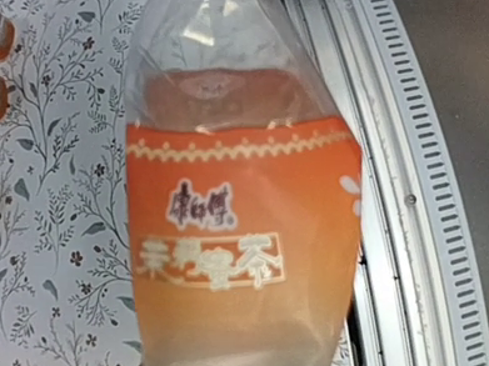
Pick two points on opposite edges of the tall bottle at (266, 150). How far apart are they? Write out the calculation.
Physical span ≈ 3.7 cm
Endpoints: (126, 154), (358, 149)
Apparent span = √((358 - 126)² + (154 - 149)²) = 232 px
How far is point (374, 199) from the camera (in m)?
0.405
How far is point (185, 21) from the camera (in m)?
0.077
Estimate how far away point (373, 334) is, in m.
0.366
